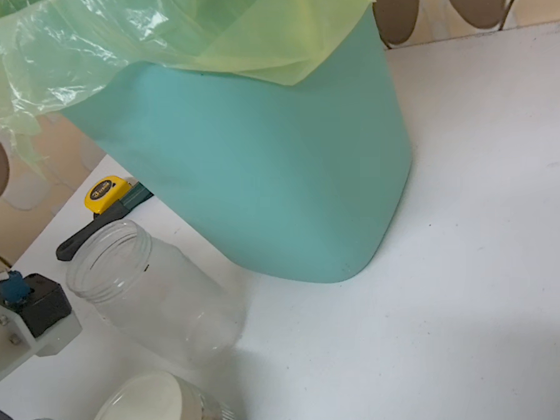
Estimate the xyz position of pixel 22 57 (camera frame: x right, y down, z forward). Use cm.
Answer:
(-12.1, -6.8, 24.4)

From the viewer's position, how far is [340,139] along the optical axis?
305 millimetres

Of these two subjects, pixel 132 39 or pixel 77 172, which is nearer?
pixel 132 39

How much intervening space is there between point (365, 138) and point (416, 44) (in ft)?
1.086

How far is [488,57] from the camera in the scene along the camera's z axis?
47.3 cm

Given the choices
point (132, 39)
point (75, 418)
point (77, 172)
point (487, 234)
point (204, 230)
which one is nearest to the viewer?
point (132, 39)

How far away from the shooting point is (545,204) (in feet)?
1.035

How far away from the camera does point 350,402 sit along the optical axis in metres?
0.303

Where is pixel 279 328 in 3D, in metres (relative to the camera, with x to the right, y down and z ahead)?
(0.002, 0.102, 0.386)

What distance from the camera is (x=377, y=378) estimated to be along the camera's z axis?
30.4 centimetres

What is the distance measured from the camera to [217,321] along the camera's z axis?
1.288 ft

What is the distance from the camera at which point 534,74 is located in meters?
0.417

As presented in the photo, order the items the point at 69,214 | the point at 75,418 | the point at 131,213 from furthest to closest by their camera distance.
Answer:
the point at 69,214 > the point at 131,213 > the point at 75,418

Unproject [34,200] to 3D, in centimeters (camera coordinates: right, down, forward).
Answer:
(-39.5, -0.9, 80.9)

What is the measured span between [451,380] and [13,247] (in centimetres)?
74.6

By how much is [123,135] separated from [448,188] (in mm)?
273

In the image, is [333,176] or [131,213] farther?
[131,213]

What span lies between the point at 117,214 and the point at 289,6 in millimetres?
492

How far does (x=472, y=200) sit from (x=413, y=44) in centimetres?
31.1

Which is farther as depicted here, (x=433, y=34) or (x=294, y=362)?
(x=433, y=34)

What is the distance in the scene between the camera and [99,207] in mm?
662

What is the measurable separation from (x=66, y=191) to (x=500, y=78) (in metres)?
0.738

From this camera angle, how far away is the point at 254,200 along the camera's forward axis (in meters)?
0.297
